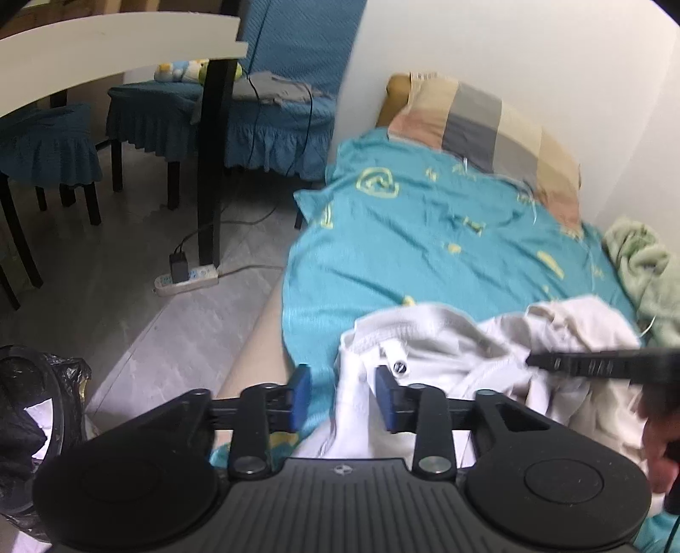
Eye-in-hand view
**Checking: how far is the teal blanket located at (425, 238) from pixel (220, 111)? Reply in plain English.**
Around 50.5 centimeters.

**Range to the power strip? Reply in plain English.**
That's 77.3 centimeters.

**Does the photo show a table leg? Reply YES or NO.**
YES

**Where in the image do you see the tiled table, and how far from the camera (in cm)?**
I can't see the tiled table here.

